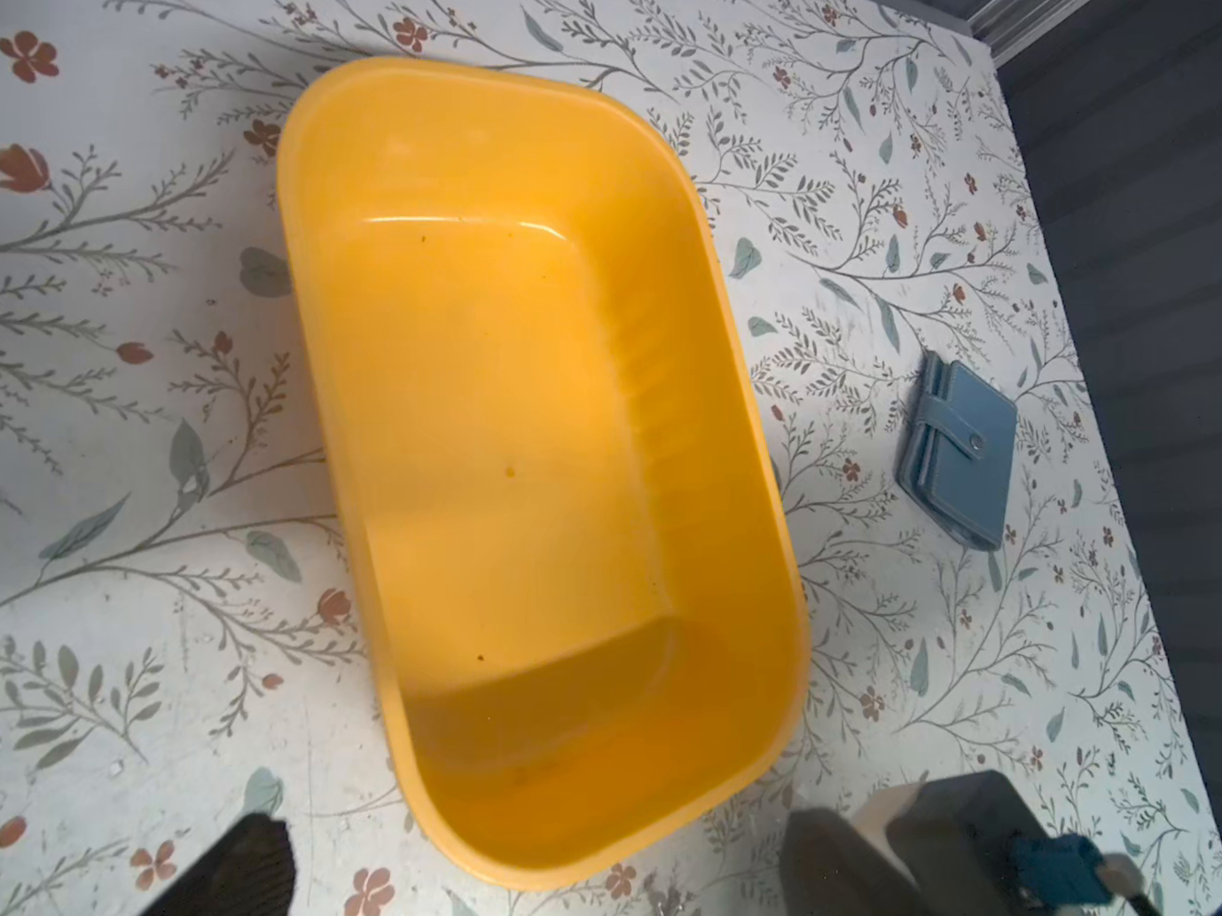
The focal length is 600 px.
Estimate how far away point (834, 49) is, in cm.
42.6
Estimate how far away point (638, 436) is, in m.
0.279
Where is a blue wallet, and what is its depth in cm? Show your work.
Location: (953, 468)
Edges: (944, 528), (978, 377)
Apparent span = √((978 − 944)² + (528 − 377)²) = 155 px
Real span ≈ 10.6 cm
Depth = focal length × real span ÷ apparent span = 600 × 10.6 ÷ 155 = 41.0 cm
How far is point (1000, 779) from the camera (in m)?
0.183
